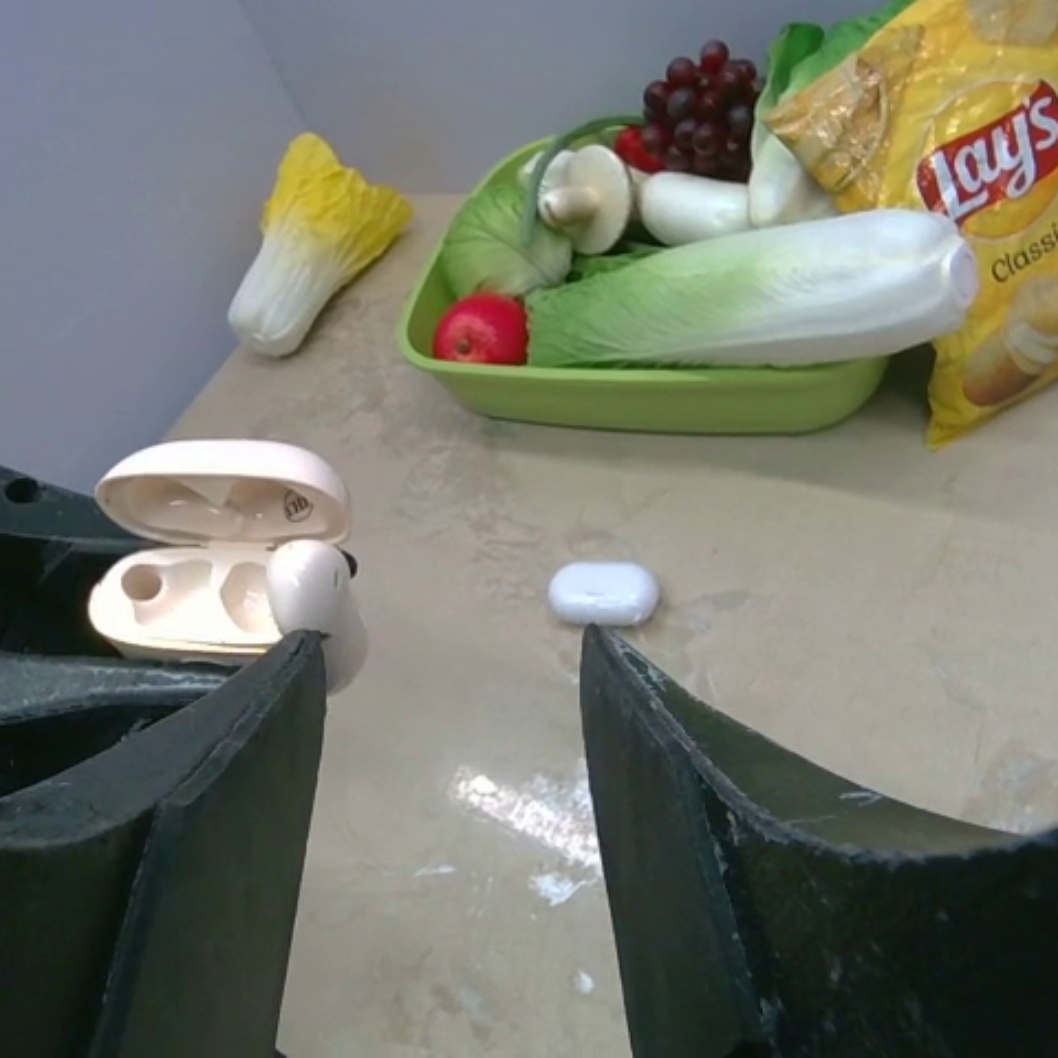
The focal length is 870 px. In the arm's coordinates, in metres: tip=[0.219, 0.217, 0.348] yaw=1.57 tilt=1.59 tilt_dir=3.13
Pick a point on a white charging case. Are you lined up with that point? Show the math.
White charging case: pixel (225, 501)
Where the gripper would land if lowered vertically: (743, 1035)
Error right in the image ≈ -0.039 m
Error up in the image ≈ 0.032 m
Image right, in the arm's axes = (cos(yaw), sin(yaw)) = (cos(1.57), sin(1.57)) = (0.001, 1.000)
Image up, in the arm's axes = (-sin(yaw), cos(yaw)) = (-1.000, 0.001)
Move = error right × image right + error up × image up = -0.039 × (0.001, 1.000) + 0.032 × (-1.000, 0.001) = (-0.032, -0.039) m
New position = tip + move = (0.219, 0.217) + (-0.032, -0.039) = (0.187, 0.178) m
Distance to move = √((-0.032)² + (-0.039)²) = 0.050 m
Lined up (within 0.02 m)? 0.050 ≥ 0.02, so no
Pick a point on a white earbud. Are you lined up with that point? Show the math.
White earbud: pixel (309, 574)
Where the gripper would land if lowered vertically: (743, 1035)
Error right in the image ≈ -0.020 m
Error up in the image ≈ 0.012 m
Image right, in the arm's axes = (cos(yaw), sin(yaw)) = (cos(1.57), sin(1.57)) = (0.001, 1.000)
Image up, in the arm's axes = (-sin(yaw), cos(yaw)) = (-1.000, 0.001)
Move = error right × image right + error up × image up = -0.020 × (0.001, 1.000) + 0.012 × (-1.000, 0.001) = (-0.012, -0.020) m
New position = tip + move = (0.219, 0.217) + (-0.012, -0.020) = (0.207, 0.197) m
Distance to move = √((-0.012)² + (-0.020)²) = 0.023 m
Lined up (within 0.02 m)? 0.023 ≥ 0.02, so no
